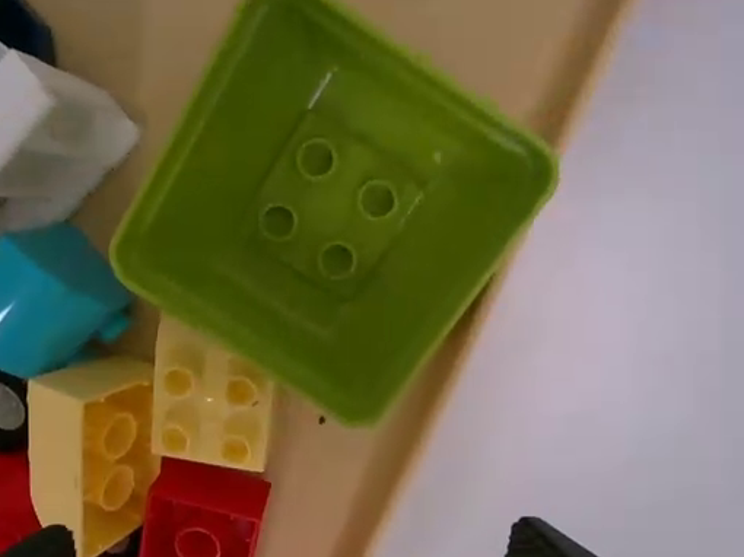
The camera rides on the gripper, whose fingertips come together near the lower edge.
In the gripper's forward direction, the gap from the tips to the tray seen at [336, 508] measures 7 cm.
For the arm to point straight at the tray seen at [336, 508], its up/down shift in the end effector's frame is 5 cm down.
